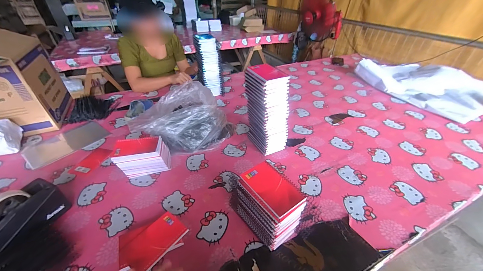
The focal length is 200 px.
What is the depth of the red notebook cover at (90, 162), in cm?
71.3
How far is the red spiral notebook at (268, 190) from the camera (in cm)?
44.0
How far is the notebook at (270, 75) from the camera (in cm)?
64.0
